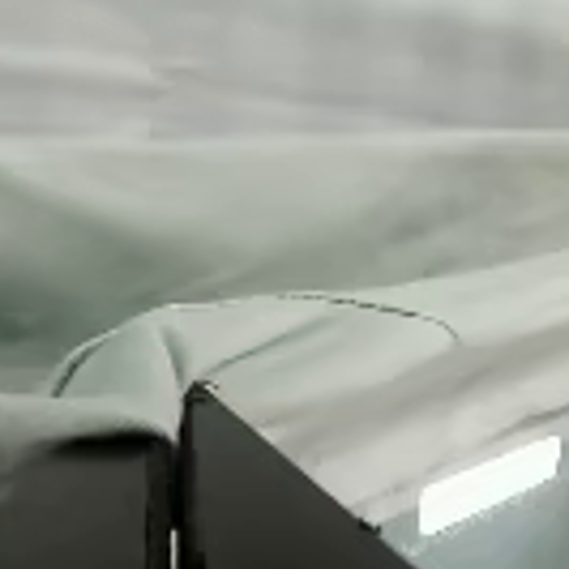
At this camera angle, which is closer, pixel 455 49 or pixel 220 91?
pixel 220 91

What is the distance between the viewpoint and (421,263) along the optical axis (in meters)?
0.459

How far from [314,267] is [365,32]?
9.4 cm

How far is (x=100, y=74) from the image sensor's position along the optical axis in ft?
0.978

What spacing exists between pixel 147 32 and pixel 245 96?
5.0 cm

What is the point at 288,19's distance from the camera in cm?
36.5

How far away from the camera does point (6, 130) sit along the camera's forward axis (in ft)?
0.898

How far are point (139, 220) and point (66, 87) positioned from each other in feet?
0.163

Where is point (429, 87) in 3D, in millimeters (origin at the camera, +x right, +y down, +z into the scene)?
(62, -84, 444)

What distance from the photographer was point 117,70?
0.303 meters

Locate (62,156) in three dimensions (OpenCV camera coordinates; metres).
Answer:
(-0.064, -0.037, 0.291)

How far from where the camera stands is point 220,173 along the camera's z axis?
34.6 cm

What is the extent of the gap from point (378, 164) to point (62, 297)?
168mm

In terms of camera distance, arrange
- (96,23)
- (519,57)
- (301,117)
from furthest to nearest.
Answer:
1. (519,57)
2. (301,117)
3. (96,23)

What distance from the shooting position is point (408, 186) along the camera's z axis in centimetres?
44.1

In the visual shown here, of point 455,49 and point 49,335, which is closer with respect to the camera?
point 49,335

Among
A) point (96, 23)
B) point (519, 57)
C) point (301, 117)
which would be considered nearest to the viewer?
point (96, 23)

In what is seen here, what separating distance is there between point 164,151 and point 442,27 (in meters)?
0.176

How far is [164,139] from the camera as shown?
32.2cm

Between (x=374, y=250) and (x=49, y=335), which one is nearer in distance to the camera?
(x=49, y=335)

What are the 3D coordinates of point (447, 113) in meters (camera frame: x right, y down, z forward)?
(0.071, -0.075, 0.457)

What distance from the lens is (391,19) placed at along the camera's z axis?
416 mm

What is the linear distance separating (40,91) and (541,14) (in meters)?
0.316
